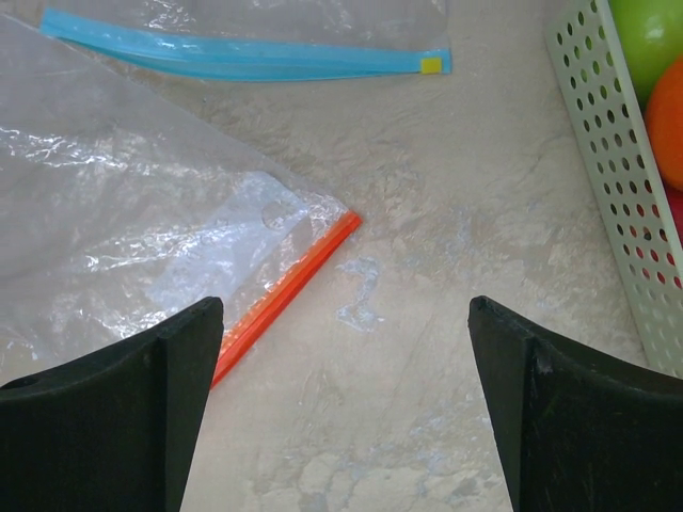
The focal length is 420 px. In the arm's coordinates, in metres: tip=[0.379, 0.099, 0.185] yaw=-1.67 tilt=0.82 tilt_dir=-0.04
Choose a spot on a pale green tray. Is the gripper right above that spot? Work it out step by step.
Pale green tray: at (614, 192)
Going straight down, the gripper lands at: (361, 264)
Offset right in the image ≈ 0.168 m
Offset up in the image ≈ 0.051 m
Image right, in the arm's axes = (cos(yaw), sin(yaw)) = (cos(-1.67), sin(-1.67)) = (-0.099, -0.995)
Image up, in the arm's axes = (-sin(yaw), cos(yaw)) = (0.995, -0.099)
Move = offset right * image right + offset up * image up = 0.168 * (-0.099, -0.995) + 0.051 * (0.995, -0.099) = (0.034, -0.172) m
Goal = tip + move = (0.379, 0.099) + (0.034, -0.172) = (0.413, -0.073) m
Length of the move = sqrt(0.034^2 + (-0.172)^2) = 0.175 m
Lined up (within 0.02 m)? 0.175 >= 0.02, so no
